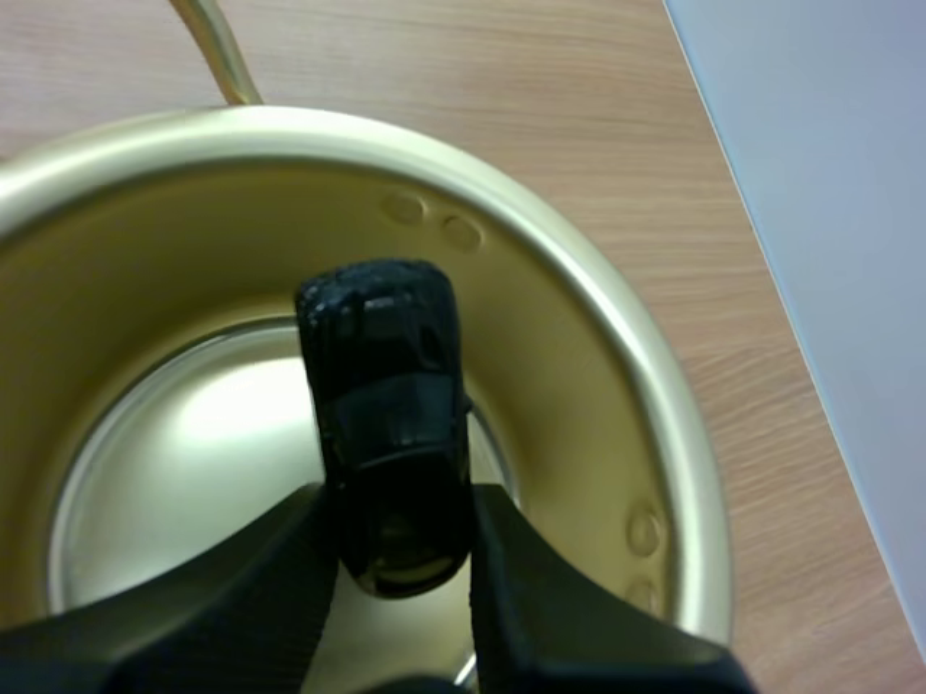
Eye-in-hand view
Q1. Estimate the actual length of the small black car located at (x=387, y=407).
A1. Approx. 6.6 centimetres.

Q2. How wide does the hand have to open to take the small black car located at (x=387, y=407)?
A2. Approx. 2.6 centimetres.

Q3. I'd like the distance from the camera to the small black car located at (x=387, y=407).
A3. Approx. 9.7 centimetres.

